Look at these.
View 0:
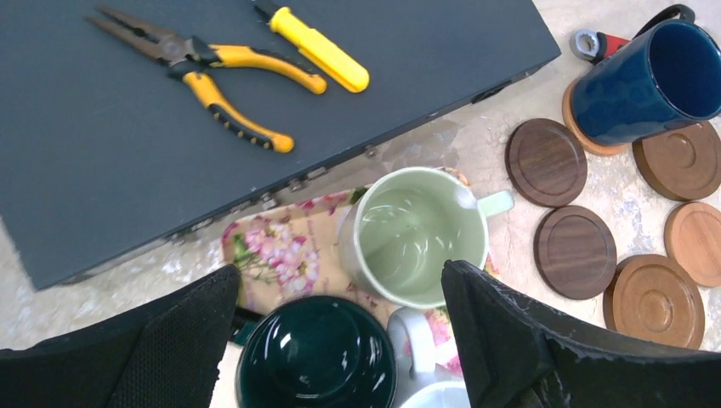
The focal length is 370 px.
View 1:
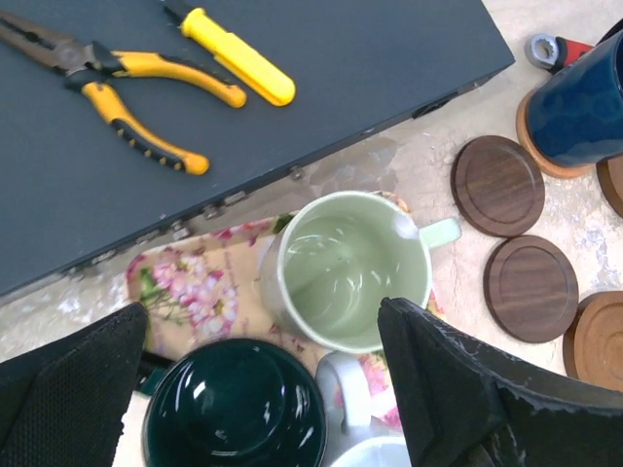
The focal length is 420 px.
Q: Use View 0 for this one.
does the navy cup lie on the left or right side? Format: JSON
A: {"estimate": "right"}
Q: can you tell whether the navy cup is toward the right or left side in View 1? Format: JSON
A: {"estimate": "right"}
